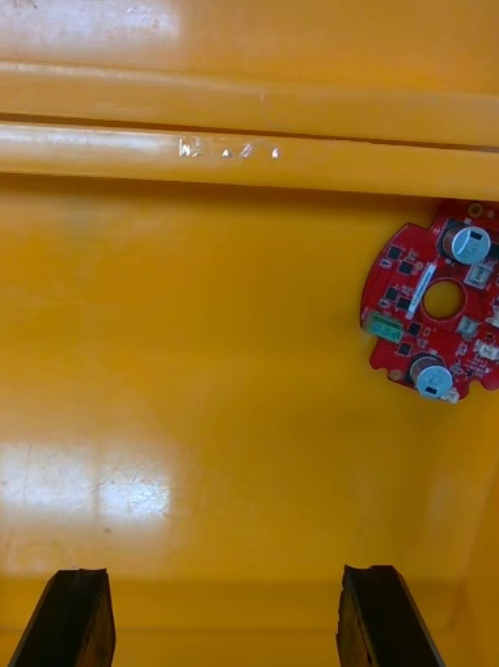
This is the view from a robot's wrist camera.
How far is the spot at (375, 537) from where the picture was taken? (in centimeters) 30.1cm
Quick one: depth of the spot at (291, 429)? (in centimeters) 27.1cm
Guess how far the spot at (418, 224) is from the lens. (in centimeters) 23.8cm
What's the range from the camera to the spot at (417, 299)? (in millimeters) 243mm
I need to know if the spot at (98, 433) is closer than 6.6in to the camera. nope
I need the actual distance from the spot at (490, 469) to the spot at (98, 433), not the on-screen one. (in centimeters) 21.7cm
